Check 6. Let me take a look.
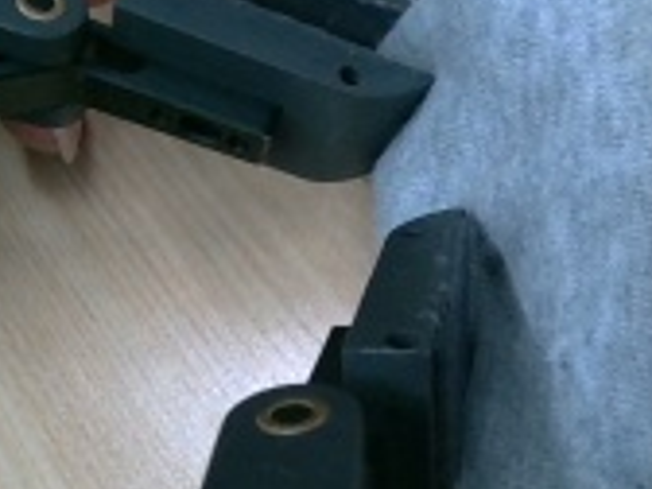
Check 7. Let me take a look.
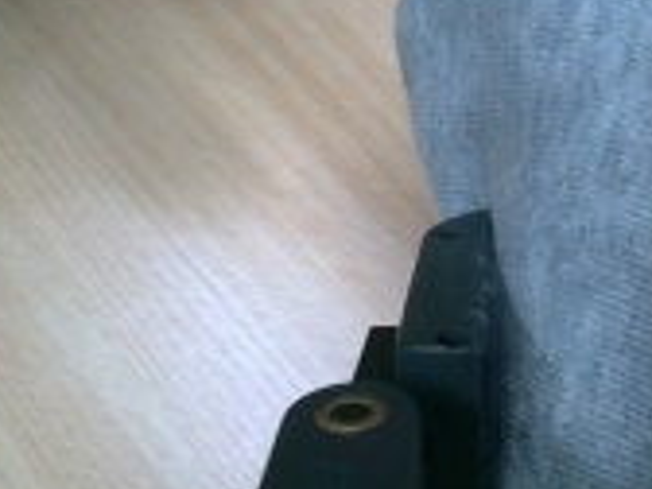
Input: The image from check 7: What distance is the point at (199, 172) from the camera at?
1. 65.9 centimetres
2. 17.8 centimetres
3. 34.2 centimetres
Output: 2
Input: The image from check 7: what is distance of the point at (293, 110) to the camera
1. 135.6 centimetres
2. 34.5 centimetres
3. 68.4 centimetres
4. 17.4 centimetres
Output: 4
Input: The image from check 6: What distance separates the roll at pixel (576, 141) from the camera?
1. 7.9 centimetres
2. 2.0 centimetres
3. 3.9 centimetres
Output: 1
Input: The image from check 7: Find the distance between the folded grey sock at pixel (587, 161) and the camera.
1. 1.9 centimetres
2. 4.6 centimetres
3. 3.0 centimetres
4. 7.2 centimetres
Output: 4
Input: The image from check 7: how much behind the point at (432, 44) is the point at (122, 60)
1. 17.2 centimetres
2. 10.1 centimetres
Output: 2
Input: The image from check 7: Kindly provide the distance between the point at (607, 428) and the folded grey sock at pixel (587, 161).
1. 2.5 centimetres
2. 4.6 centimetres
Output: 1
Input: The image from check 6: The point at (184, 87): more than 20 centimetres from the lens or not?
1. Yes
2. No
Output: 2
